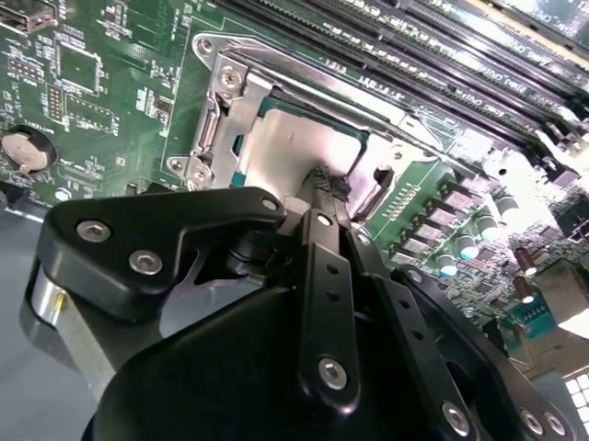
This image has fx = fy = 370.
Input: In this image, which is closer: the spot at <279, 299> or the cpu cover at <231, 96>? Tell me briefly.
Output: The spot at <279, 299> is closer.
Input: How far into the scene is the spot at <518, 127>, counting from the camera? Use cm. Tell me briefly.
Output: I'd estimate 13.3 cm.
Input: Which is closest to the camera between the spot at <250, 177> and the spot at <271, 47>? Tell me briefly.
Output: That would be the spot at <271, 47>.
